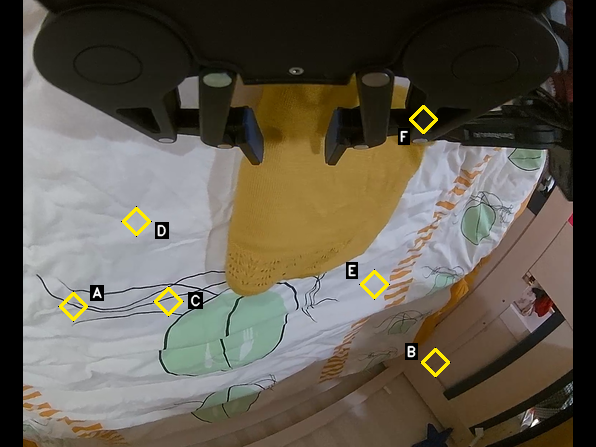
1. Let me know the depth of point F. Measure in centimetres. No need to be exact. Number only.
7
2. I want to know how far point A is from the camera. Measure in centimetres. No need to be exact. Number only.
18
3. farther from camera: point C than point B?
no
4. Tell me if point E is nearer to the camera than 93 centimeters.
yes
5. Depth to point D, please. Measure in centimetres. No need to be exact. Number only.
17
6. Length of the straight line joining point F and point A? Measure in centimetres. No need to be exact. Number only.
29
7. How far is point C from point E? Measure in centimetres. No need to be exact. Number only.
42
